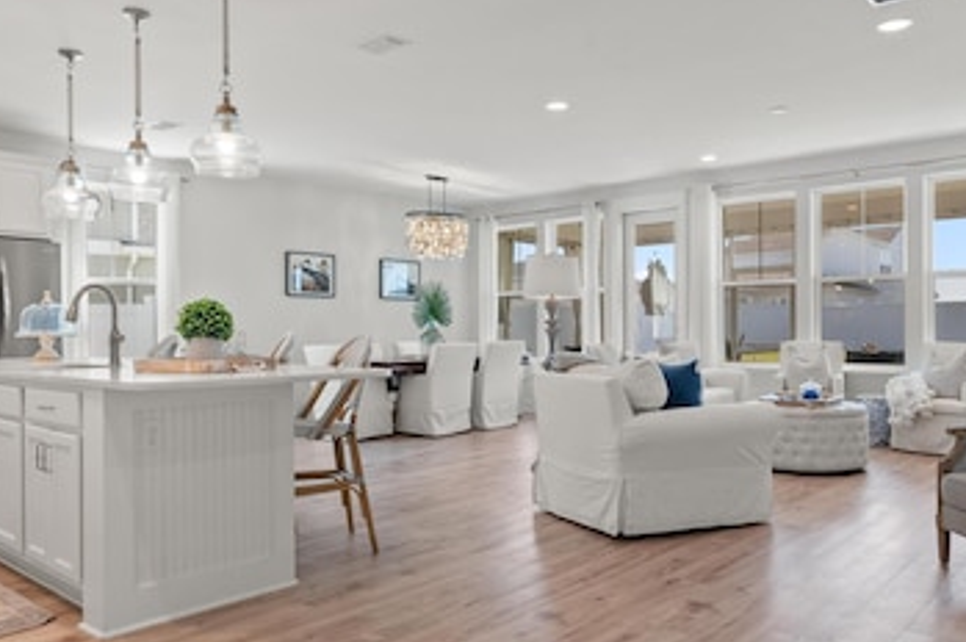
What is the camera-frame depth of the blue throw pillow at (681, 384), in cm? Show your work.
Edge pixels: (684, 361), (684, 408)
Physical span parallel to the image plane ≈ 26.9 cm
Span in pixels = 408 - 361 = 47 px
Focal length ≈ 820 px
Distance from the camera = focal length · physical span / span in pixels = 820 · 26.9 / 47 = 469.3 cm
